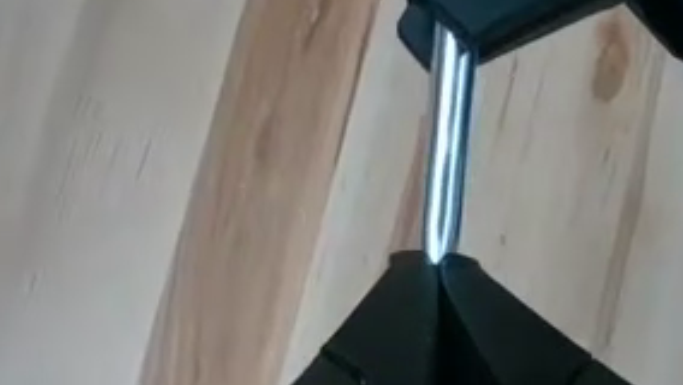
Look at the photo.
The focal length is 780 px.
Of the silver ferrule at (438, 176) and the surface at (602, 244), the shallower in depth is the silver ferrule at (438, 176).
A string stretched from the silver ferrule at (438, 176) to the surface at (578, 34) would measure 21.6cm.
The depth of the surface at (176, 275) is 22.5cm.
Relative to the camera, the surface at (200, 205) sits at a depth of 22.8cm.
